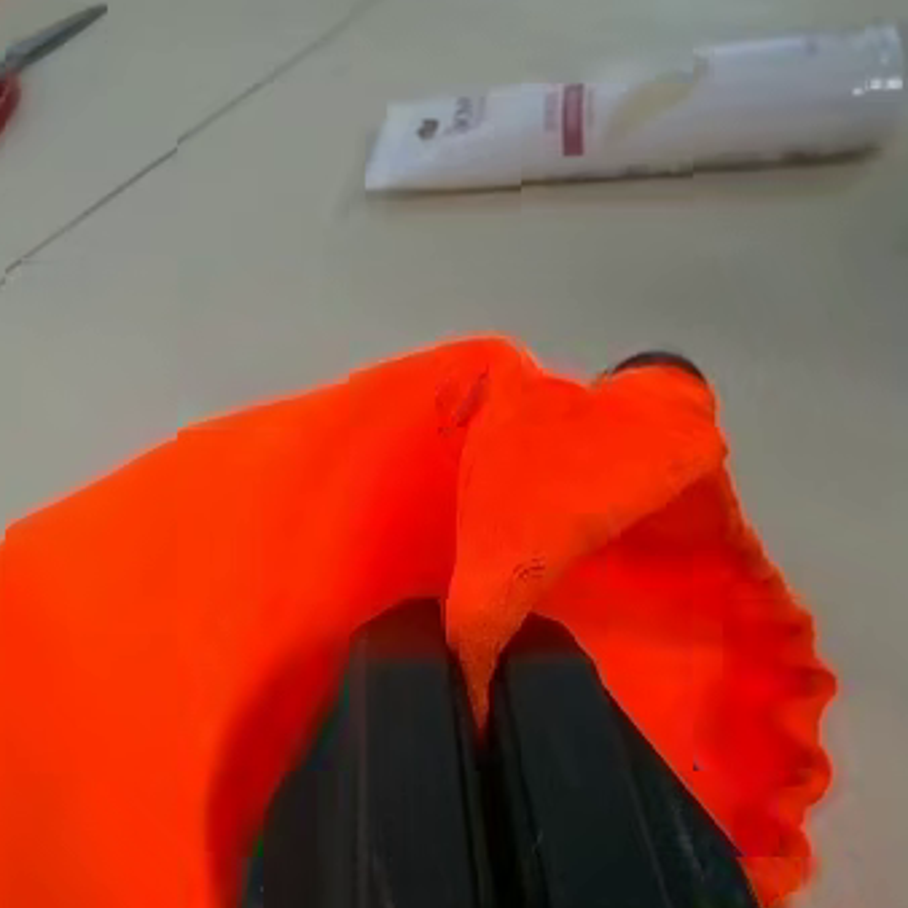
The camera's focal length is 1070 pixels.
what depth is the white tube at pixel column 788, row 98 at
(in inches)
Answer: About 12.0 in.
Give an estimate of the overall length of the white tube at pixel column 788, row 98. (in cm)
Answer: About 15.9 cm.
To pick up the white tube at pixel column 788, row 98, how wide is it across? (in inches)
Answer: About 1.2 in.
